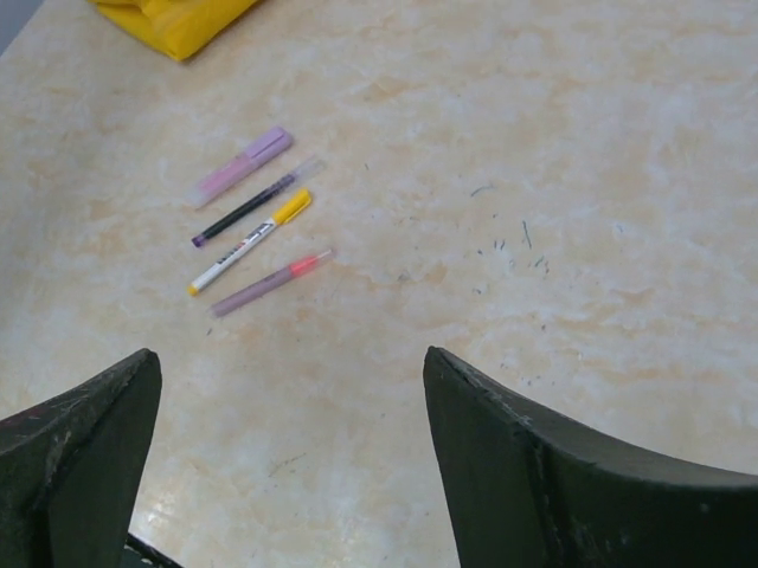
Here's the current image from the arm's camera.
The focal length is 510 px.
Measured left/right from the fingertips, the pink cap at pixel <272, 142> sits 1.1 in to the left.
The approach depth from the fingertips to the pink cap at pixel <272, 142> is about 13.5 in.
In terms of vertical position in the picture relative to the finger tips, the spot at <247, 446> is further down.
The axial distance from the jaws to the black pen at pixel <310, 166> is 12.6 in.
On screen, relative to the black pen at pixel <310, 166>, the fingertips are lower.
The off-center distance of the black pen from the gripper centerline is 0.4 in to the right.
